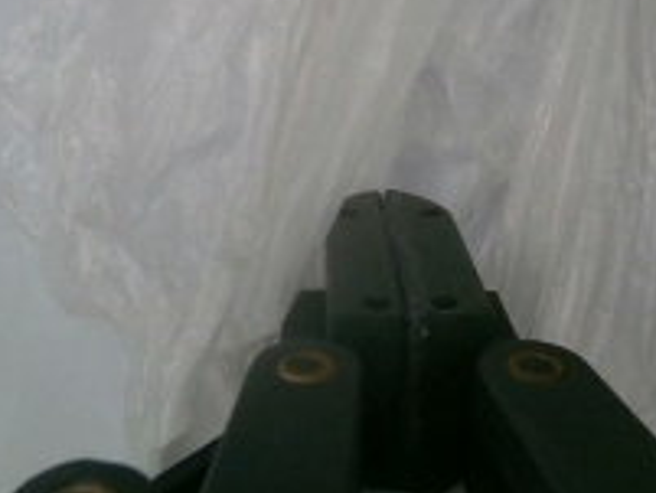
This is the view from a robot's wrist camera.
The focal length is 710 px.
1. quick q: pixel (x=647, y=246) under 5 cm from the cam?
No.
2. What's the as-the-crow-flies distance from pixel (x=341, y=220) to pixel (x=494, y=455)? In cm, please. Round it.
Pixel (x=341, y=220) and pixel (x=494, y=455) sit about 4 cm from each other.
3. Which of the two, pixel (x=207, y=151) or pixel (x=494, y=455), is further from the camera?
Of pixel (x=207, y=151) and pixel (x=494, y=455), the one farther from the camera is pixel (x=207, y=151).
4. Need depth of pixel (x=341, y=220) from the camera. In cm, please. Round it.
Measured from the camera, pixel (x=341, y=220) is 10 cm away.
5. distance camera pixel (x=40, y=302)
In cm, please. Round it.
Pixel (x=40, y=302) is at a depth of 11 cm.
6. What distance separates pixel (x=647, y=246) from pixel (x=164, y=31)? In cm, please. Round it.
The Euclidean distance from pixel (x=647, y=246) to pixel (x=164, y=31) measures 8 cm.
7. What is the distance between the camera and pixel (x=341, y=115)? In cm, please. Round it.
As far as I can tell, pixel (x=341, y=115) is 11 cm from the camera.
